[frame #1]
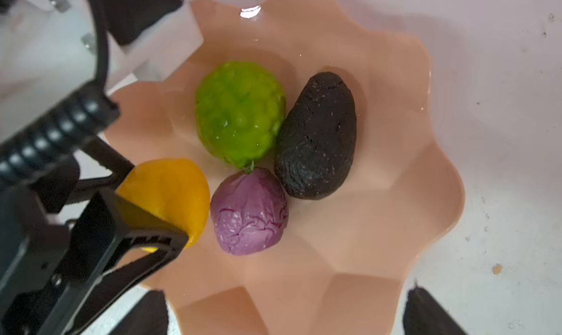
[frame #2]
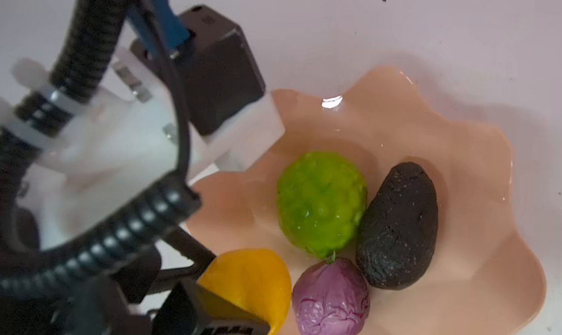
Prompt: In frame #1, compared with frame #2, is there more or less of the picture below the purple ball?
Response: more

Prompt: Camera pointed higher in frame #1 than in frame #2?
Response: no

